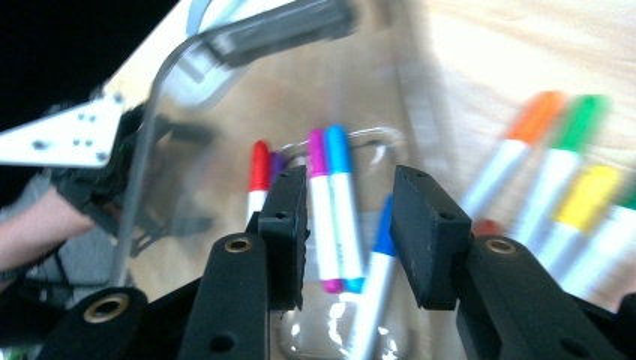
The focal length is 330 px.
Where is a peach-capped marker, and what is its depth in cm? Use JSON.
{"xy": [539, 116], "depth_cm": 22.6}
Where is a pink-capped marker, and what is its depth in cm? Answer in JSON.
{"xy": [323, 231], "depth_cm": 24.9}
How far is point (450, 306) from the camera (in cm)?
7.9
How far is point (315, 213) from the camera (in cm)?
25.7
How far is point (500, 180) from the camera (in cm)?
22.6
